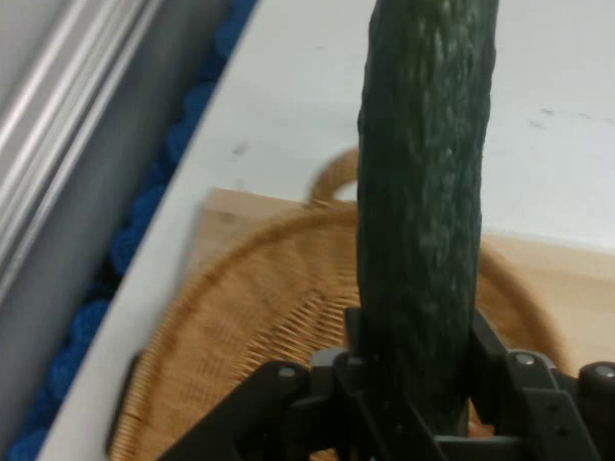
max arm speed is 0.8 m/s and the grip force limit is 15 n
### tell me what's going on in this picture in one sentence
a black gripper is holding a dark green cucumber upright over a round woven basket on a white surface.

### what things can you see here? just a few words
cucumber, woven basket, wooden board, black gripper, blue knobbly material

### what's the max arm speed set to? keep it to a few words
0.8 m/s

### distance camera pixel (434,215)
14.1 cm.

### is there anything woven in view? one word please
yes

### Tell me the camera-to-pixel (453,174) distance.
14.1 cm.

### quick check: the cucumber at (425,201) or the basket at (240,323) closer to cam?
The cucumber.

